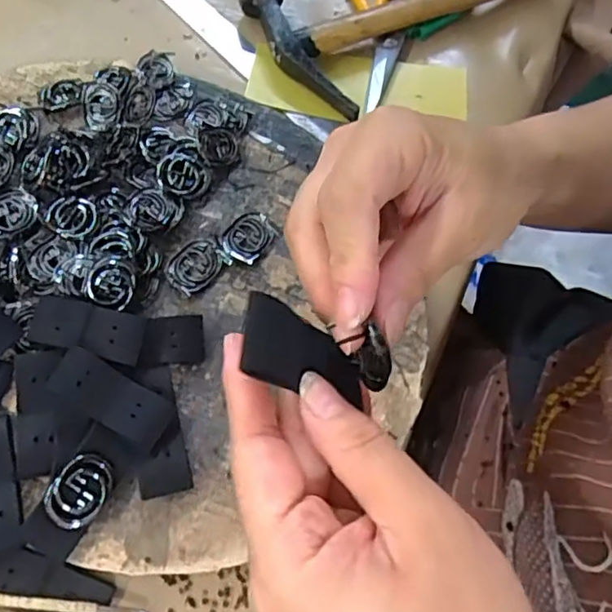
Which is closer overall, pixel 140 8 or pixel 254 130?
pixel 254 130

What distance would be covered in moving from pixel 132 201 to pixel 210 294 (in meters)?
0.074

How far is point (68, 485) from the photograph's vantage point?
0.287 m

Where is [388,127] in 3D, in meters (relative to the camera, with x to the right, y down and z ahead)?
(0.027, -0.062, 0.207)

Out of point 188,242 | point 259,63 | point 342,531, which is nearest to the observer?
point 342,531

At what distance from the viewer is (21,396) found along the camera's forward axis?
30.7 cm

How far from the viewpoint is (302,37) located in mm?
423

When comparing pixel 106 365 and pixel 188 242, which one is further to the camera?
pixel 188 242

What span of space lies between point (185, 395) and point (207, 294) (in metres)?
0.058

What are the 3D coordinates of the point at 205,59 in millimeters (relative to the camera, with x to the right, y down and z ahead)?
(-77, -188, 438)

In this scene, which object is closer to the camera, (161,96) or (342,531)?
(342,531)

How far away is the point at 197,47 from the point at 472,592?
0.399 m

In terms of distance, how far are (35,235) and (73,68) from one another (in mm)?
142

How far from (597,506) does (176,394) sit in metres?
0.193

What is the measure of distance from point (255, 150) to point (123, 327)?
149 mm

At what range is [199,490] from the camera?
30.9cm

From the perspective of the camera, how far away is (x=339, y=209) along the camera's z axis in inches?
7.65

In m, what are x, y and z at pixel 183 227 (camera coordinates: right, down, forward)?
(-0.076, -0.049, 0.361)

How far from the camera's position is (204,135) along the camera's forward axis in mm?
375

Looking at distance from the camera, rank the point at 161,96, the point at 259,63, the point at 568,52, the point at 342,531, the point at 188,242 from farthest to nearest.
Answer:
1. the point at 568,52
2. the point at 259,63
3. the point at 161,96
4. the point at 188,242
5. the point at 342,531

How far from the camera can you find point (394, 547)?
179 millimetres

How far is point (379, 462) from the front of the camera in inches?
7.41

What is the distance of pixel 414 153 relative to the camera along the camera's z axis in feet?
0.687
